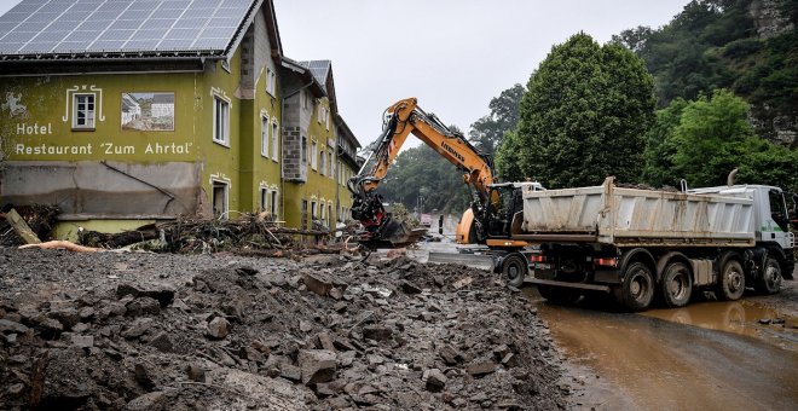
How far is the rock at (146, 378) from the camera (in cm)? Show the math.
Endpoints: (135, 364), (151, 389)
Actual span ≈ 21.9 cm
Span in the image = sqrt((151 - 135)^2 + (389 - 364)^2) = 30 px
Focal length ≈ 520 px
Depth = focal length * actual span / span in the image = 520 * 21.9 / 30 = 379.6 cm
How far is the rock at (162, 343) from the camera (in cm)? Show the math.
Endpoints: (148, 342), (172, 342)
Actual span ≈ 20.8 cm
Span in the image = 172 - 148 = 24 px
Depth = focal length * actual span / span in the image = 520 * 20.8 / 24 = 450.7 cm
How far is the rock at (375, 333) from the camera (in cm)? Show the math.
Endpoints: (362, 329), (391, 335)
Actual span ≈ 36.0 cm
Span in the image = sqrt((391 - 362)^2 + (335 - 329)^2) = 30 px
Depth = focal length * actual span / span in the image = 520 * 36.0 / 30 = 624.0 cm
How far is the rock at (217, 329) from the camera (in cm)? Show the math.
Endpoints: (206, 327), (229, 327)
Actual span ≈ 22.7 cm
Span in the image = 229 - 206 = 23 px
Depth = focal length * actual span / span in the image = 520 * 22.7 / 23 = 513.2 cm
